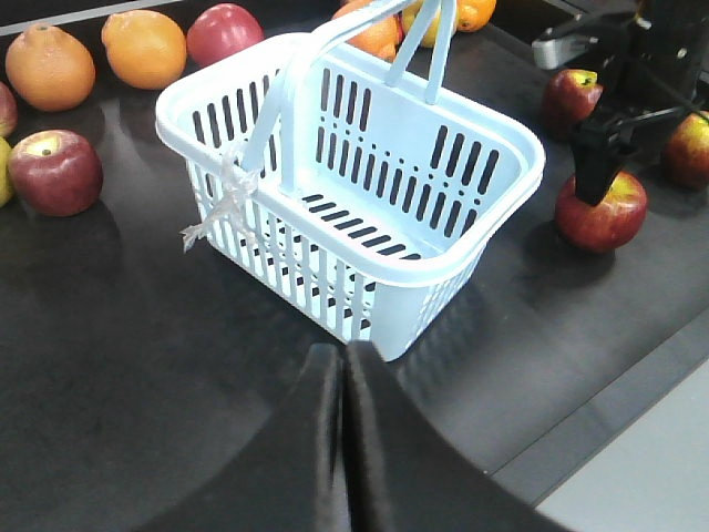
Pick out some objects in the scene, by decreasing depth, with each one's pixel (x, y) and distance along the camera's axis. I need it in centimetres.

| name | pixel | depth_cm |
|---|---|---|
| red apple | [223, 30] | 65.0 |
| orange fruit | [146, 49] | 63.6 |
| orange fruit | [49, 68] | 59.9 |
| white plastic basket | [365, 192] | 55.4 |
| red apple | [58, 172] | 49.7 |
| red apple | [608, 225] | 49.2 |

